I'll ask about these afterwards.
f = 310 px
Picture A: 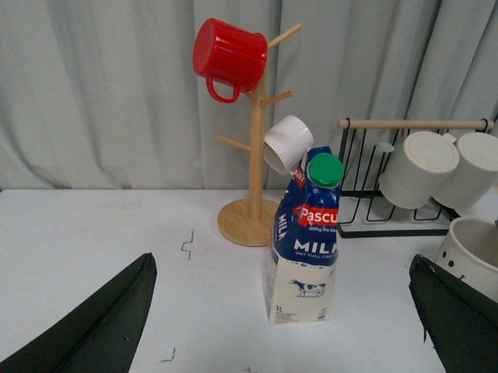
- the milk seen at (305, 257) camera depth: 297 mm
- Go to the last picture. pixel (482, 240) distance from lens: 416 mm
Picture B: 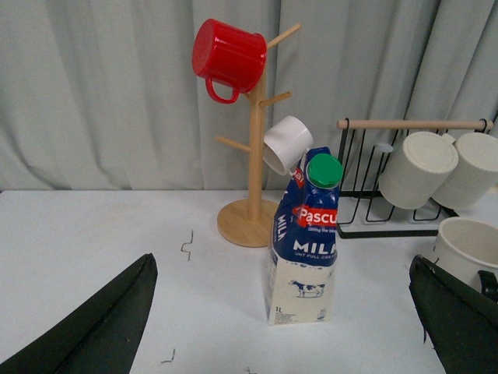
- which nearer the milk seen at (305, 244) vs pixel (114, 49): the milk seen at (305, 244)
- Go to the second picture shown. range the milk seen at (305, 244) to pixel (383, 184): 267 mm
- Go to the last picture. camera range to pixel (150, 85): 487 mm
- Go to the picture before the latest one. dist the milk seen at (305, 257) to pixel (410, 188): 246 mm
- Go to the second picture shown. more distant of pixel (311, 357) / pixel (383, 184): pixel (383, 184)
